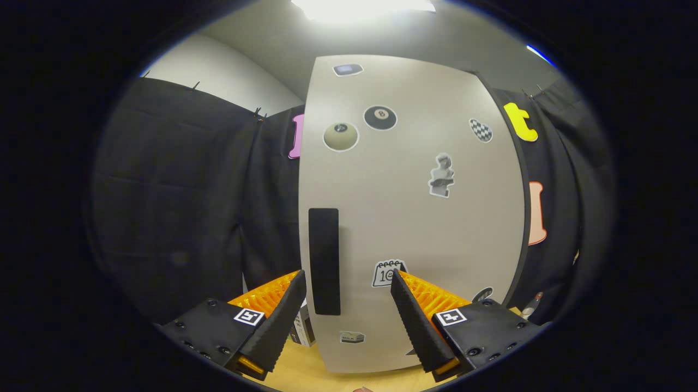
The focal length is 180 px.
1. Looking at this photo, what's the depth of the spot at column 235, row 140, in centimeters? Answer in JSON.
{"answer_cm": 76.2}
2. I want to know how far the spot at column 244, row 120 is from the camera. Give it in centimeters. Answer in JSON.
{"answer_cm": 81.2}
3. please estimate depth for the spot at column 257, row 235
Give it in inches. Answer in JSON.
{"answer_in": 29.1}
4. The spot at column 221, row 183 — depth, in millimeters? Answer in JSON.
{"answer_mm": 688}
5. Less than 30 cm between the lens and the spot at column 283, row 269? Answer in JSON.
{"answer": false}
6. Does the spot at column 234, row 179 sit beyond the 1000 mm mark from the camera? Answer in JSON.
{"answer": false}
